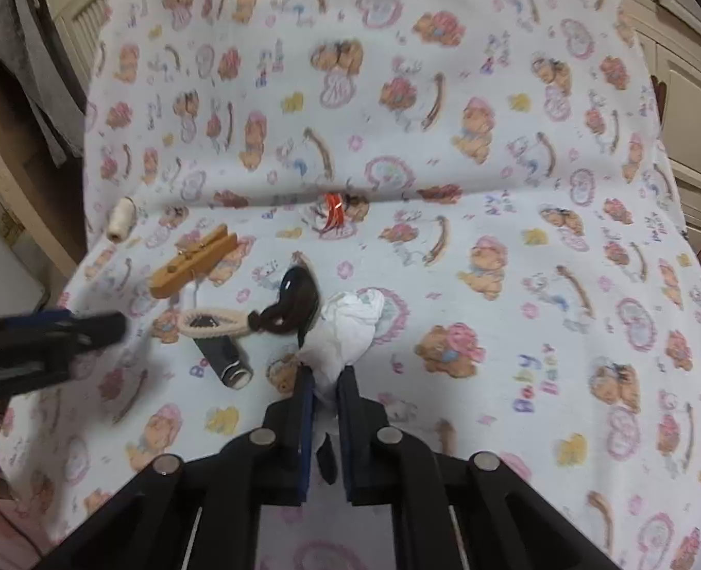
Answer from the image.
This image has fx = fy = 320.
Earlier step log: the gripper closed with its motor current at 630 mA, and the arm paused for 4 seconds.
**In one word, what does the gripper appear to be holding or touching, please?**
Tissue

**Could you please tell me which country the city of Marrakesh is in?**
Morocco

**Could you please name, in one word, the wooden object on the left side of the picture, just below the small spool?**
Clothespin

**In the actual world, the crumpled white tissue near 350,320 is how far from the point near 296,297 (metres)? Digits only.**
0.034

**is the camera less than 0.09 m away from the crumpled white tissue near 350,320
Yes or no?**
no

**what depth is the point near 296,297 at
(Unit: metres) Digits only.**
0.159

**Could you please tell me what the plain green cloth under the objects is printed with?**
The cloth is actually white rather than plain green, and it is printed with teddy bears and other baby-themed pictures.

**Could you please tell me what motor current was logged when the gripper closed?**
630 mA

